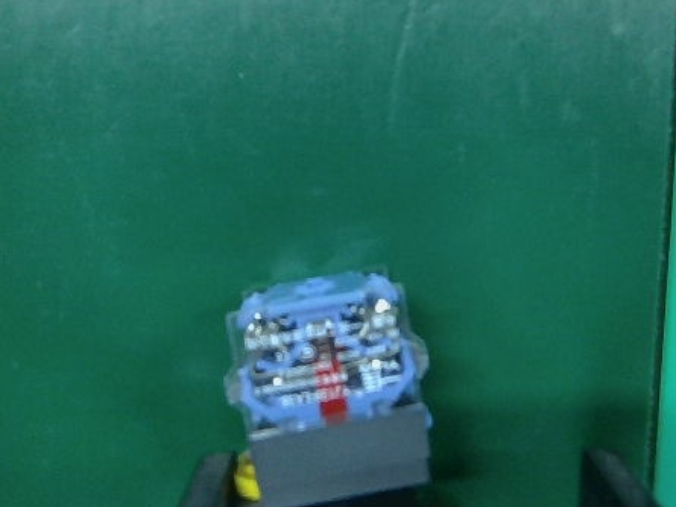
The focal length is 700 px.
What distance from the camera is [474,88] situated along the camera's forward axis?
140 mm

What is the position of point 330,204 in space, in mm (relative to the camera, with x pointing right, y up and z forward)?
(-2, 10, 144)

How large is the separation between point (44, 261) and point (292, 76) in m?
0.06

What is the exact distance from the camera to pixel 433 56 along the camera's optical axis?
0.457 ft

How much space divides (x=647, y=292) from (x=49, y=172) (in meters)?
0.13

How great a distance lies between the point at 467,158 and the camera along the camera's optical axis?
0.467 ft

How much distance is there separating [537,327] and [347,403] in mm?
44

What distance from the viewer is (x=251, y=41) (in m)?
0.14

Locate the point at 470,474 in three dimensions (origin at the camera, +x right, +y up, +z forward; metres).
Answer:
(0.029, -0.048, 0.154)

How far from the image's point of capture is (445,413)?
0.497ft

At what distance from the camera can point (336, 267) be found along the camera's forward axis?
147mm

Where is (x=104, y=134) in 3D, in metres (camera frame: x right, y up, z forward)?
(-0.047, 0.024, 0.143)

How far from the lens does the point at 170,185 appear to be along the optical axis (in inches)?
5.68

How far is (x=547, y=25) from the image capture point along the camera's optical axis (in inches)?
5.42

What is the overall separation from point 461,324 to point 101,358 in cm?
7.6

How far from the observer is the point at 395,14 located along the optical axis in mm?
138

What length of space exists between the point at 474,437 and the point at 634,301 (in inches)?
1.76

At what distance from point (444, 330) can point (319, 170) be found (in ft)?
0.14
